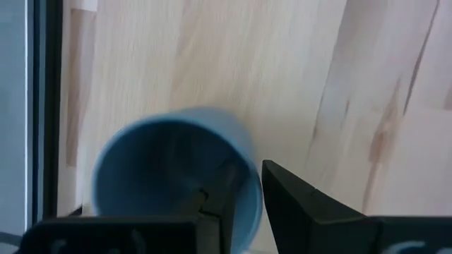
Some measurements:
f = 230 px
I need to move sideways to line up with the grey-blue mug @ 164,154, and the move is 6.2cm to the left.
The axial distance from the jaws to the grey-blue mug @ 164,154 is 7.1cm.
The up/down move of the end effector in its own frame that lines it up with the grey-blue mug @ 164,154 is 2.8cm down.
